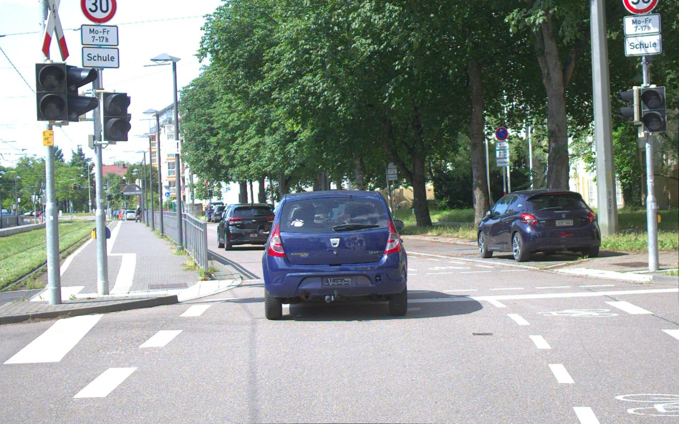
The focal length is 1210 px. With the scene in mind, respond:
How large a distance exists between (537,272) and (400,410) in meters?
13.2

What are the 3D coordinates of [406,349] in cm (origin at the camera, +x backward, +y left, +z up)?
(-1151, -66, -135)

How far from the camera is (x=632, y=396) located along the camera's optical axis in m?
8.94

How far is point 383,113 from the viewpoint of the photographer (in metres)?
47.8

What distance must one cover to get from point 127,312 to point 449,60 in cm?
2211

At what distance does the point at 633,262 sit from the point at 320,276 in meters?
11.0

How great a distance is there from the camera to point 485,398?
886 cm

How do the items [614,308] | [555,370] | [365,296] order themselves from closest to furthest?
[555,370]
[365,296]
[614,308]

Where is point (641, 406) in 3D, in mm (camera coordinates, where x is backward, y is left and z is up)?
(-8534, -2144, -1390)

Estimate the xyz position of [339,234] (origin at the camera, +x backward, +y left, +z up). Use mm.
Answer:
(-13739, -28, -306)

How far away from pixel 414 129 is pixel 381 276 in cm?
3498

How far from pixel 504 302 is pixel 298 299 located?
3488 millimetres

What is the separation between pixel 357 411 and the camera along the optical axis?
8.54 meters

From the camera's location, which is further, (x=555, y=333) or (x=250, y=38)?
(x=250, y=38)

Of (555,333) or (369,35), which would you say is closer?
(555,333)

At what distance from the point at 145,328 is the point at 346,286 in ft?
7.91

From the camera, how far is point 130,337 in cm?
1308

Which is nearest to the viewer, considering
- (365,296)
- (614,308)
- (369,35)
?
(365,296)

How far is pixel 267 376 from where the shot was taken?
10042 millimetres

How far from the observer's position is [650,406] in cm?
850

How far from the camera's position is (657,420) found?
8125 mm

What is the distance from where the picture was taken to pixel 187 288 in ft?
64.2

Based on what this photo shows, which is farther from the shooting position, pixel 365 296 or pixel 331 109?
pixel 331 109
